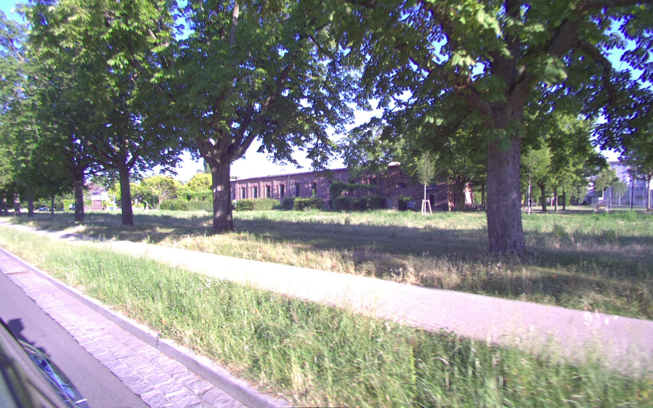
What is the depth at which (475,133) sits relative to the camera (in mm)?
10154

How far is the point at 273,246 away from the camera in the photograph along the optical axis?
8657 millimetres

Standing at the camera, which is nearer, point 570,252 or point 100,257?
point 570,252

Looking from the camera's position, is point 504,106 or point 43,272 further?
point 43,272

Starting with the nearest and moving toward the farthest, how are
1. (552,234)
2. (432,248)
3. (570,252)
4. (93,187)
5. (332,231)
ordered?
(570,252)
(432,248)
(552,234)
(332,231)
(93,187)

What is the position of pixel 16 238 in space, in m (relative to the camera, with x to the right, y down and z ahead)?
(-12.09, 1.39, 13.44)

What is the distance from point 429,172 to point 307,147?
1459 centimetres

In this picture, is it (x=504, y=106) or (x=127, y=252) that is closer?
(x=504, y=106)

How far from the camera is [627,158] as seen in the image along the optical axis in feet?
98.9

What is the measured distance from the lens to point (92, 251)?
27.4ft

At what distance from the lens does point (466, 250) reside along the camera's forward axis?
6.87 metres

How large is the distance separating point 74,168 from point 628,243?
32.7 m

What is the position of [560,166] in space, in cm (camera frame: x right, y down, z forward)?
(662, -99, 941)

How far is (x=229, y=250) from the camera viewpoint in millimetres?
9348

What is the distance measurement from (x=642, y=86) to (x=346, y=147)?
936cm

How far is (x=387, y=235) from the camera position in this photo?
11009 millimetres

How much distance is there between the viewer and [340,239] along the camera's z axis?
31.3 feet

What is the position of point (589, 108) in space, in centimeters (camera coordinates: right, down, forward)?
(582, -199, 737)

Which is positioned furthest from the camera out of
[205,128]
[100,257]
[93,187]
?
[93,187]

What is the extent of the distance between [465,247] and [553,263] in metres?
1.87

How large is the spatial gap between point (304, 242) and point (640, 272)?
6704mm

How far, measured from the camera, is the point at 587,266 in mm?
5059

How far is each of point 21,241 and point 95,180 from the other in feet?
70.6
